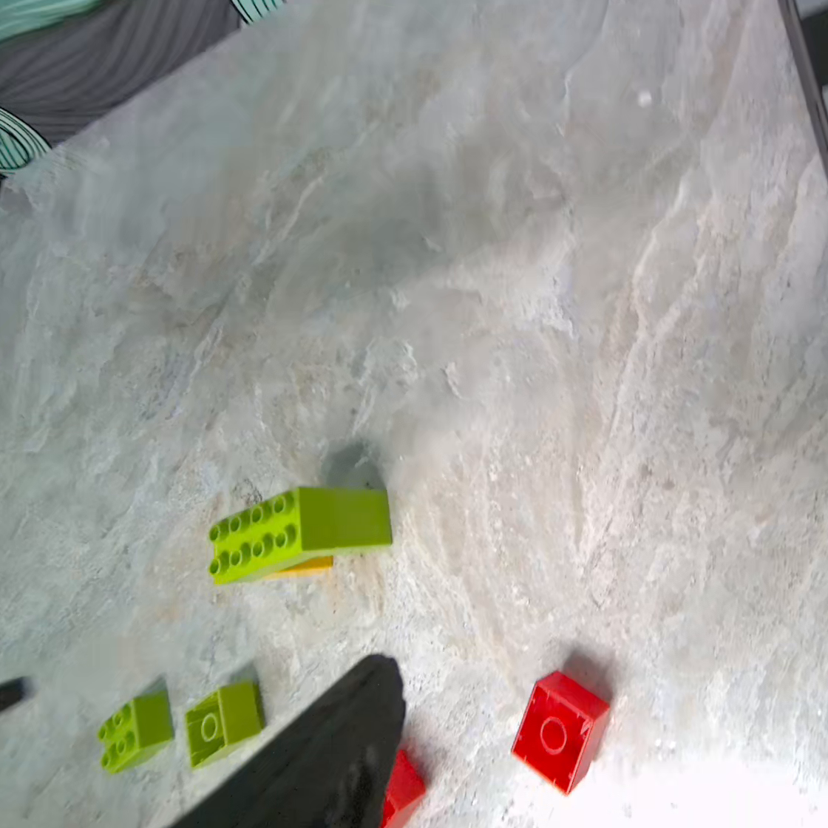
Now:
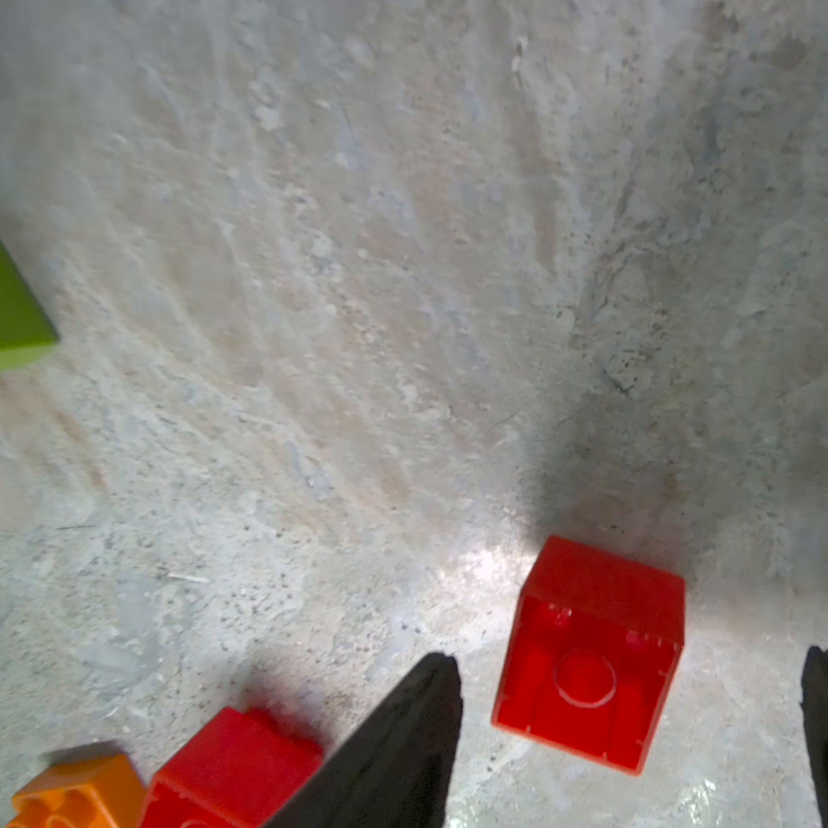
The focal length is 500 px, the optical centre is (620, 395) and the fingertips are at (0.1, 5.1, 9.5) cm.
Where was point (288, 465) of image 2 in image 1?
[458, 615]
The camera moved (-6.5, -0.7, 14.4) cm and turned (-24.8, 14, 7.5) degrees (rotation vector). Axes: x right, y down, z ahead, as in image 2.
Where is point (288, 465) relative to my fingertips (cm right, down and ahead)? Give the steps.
Match in image 1: (458, 615)
Lens distortion: small, but non-square pixels can throw off triangulation
Depth by eye ≈ 11.7 cm
Right of the camera = (x - centre x) × depth / focal length = (288 - 620) × 11.7 / 500 = -7.8 cm
Down from the camera = (y - centre y) × depth / focal length = (465 - 395) × 11.7 / 500 = 1.6 cm
Offset = (right, down, depth) - fingertips = (-7.8, 1.6, 11.7) - (0.1, 5.1, 9.5) = (-7.9, -3.5, 2.2) cm
Between the fingers? no
